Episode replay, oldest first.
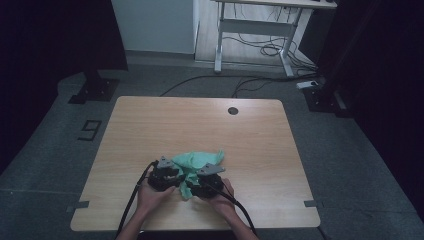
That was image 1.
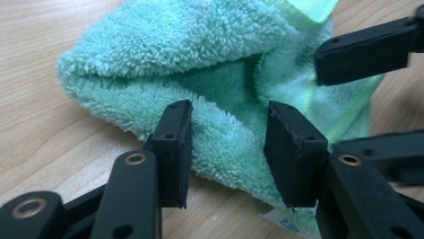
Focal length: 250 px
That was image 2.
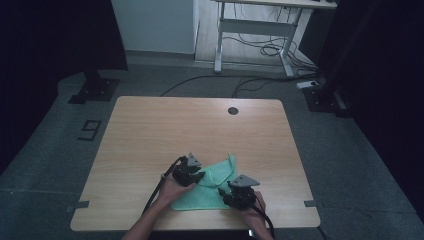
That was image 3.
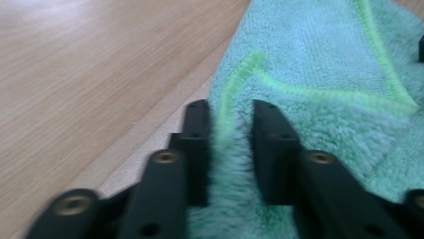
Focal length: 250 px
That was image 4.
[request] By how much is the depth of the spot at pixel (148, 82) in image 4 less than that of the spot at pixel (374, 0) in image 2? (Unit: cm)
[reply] 9
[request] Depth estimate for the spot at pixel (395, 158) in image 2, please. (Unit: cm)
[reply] 8
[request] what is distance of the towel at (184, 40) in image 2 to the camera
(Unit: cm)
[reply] 9
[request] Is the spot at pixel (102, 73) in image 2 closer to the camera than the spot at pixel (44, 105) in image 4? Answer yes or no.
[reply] yes
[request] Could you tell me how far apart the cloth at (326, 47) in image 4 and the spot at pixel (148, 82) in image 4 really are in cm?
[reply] 10
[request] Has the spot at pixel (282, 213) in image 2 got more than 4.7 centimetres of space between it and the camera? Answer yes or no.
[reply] yes
